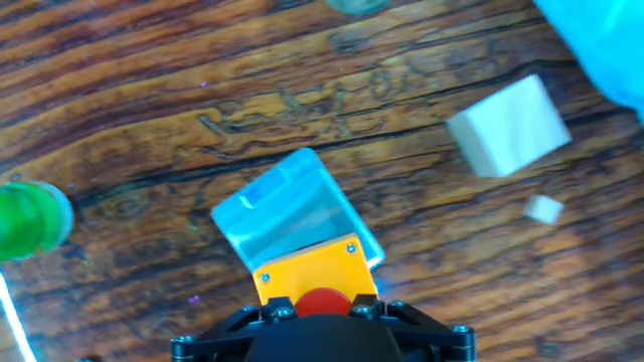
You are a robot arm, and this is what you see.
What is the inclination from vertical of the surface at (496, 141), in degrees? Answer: 89
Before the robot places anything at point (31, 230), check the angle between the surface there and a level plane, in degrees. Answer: 87
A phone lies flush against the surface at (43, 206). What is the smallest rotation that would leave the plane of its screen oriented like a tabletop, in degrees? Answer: 87
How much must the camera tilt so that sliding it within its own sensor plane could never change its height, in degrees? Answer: 2
